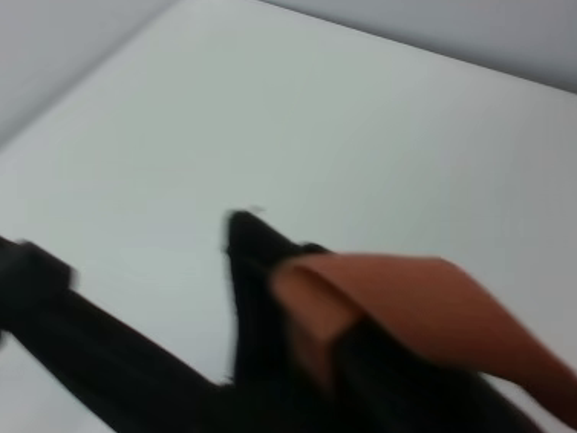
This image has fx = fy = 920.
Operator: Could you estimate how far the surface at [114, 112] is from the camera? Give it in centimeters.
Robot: 74.0 cm
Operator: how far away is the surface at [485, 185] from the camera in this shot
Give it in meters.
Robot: 0.532 m
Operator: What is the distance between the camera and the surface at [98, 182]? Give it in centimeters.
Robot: 68.0 cm
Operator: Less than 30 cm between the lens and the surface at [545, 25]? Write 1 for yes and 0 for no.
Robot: 0
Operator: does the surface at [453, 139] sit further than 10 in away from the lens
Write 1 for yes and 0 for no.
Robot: 1
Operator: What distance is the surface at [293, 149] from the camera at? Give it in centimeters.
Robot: 62.1 cm
